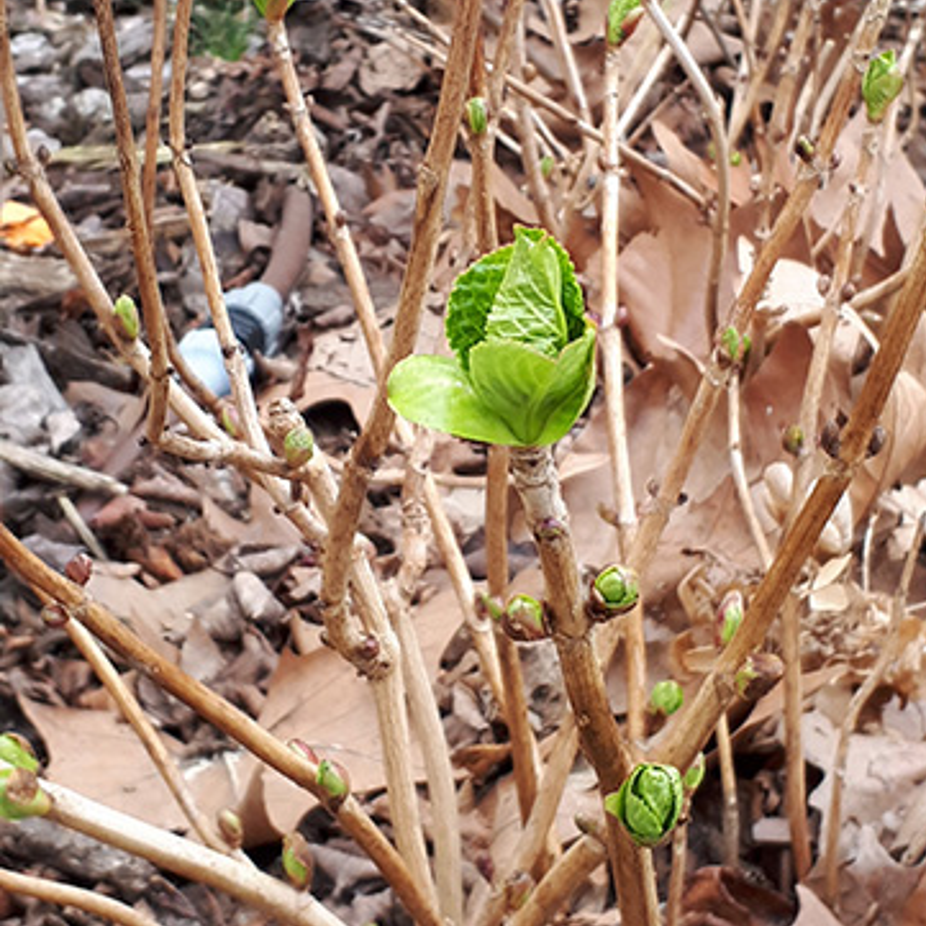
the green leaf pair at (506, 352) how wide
35mm

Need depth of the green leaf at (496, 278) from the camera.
396mm

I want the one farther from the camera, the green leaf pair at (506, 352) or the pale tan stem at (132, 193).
the pale tan stem

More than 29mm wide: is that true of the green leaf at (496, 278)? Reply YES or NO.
NO

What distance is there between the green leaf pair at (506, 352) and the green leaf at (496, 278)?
29mm

